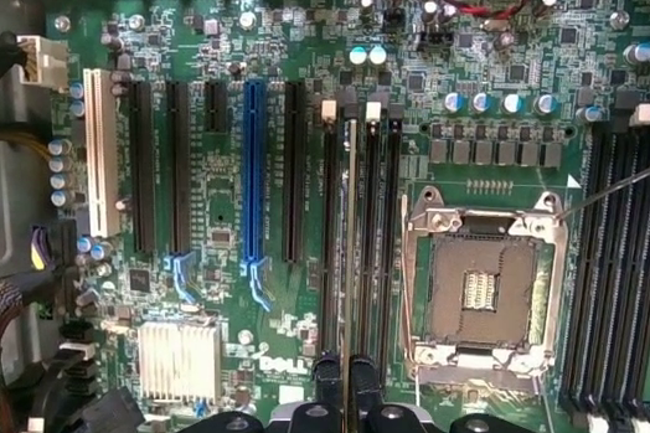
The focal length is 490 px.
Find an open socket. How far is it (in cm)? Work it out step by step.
Pixel: (484, 282)
Opposite edges: (479, 378), (486, 208)
Span in pixels = √((486 - 479)² + (378 - 208)²) = 170 px
Physical span ≈ 8.5 cm
Distance = focal length · physical span / span in pixels = 490 · 8.5 / 170 = 24.5 cm
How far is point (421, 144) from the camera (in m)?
0.238
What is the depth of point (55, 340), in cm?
28.3
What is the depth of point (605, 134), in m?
0.218
